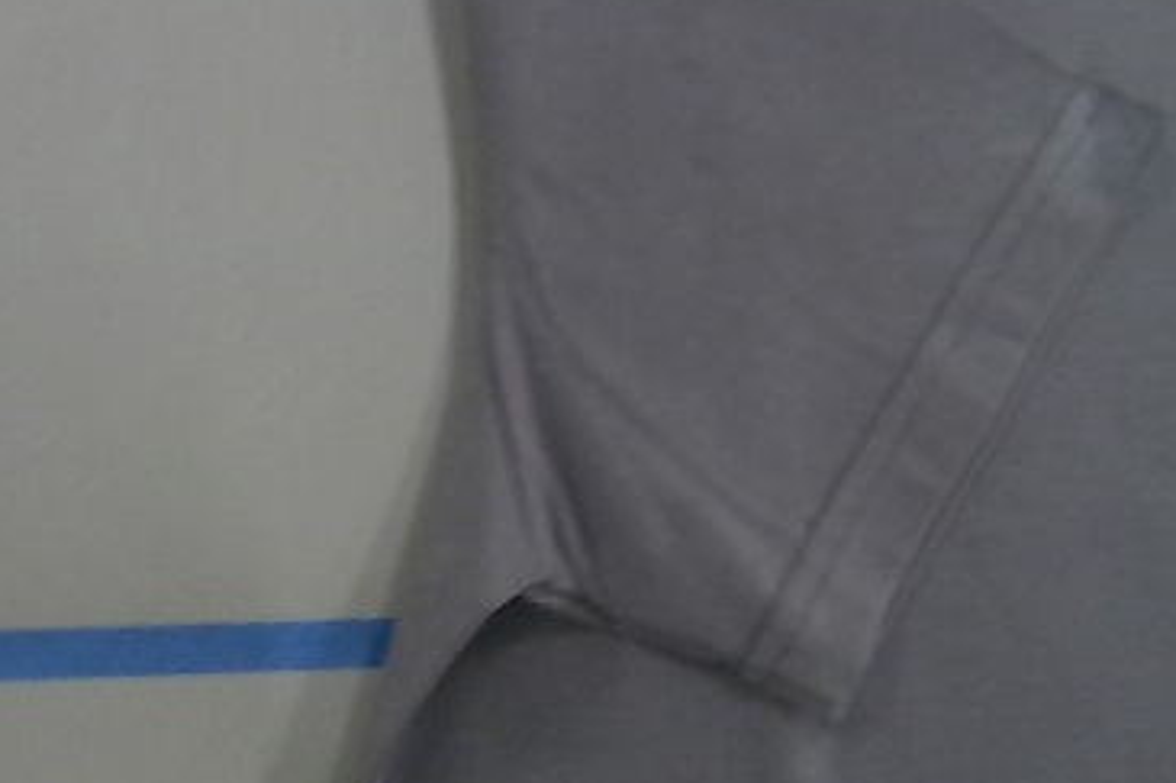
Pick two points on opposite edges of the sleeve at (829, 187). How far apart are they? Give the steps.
True size ≈ 15.6 cm
Edge pixels: (477, 173), (1130, 200)
Size in the image = √((1130 - 477)² + (200 - 173)²) = 654 px
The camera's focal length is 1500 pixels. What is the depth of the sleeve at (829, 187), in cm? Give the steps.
Depth = focal length × true size / size in the image = 1500 × 15.6 / 654 = 35.8 cm
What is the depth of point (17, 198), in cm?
31.5
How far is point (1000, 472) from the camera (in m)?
0.33
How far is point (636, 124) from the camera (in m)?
0.34
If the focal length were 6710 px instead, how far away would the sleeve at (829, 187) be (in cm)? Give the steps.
Depth = focal length × true size / size in the image = 6710 × 15.6 / 654 = 160.1 cm
